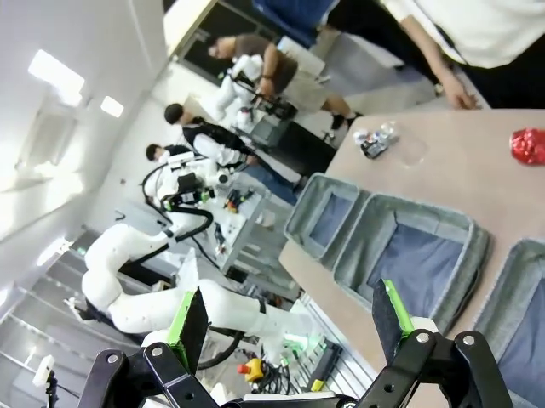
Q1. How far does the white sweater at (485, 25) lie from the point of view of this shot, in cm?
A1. 43.0 centimeters or so.

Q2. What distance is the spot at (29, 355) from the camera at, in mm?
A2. The camera is 2535 millimeters from the spot at (29, 355).

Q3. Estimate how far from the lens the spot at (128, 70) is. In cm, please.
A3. About 398.9 centimeters from the camera.

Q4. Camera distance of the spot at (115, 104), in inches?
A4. Depth: 166.7 inches.

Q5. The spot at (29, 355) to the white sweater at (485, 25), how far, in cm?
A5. I get 437.5 centimeters.

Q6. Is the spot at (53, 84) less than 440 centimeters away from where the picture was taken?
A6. yes

